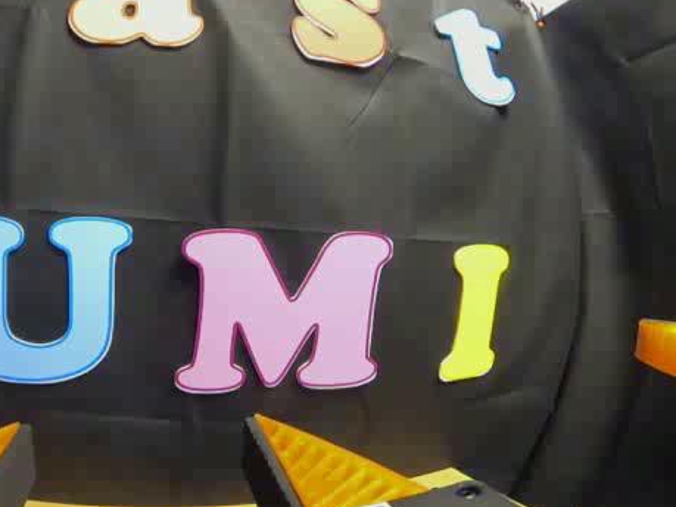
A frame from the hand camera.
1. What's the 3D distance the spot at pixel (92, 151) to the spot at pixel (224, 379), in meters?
About 0.486 m apart.
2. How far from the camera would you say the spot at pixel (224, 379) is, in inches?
Around 30.0 in.
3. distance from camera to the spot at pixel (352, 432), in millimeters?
Somewhere near 891 mm.
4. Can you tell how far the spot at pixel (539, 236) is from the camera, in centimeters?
Depth: 107.8 cm.
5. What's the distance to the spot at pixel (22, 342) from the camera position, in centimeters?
Its depth is about 61.0 cm.
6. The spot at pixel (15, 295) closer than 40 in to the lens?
yes
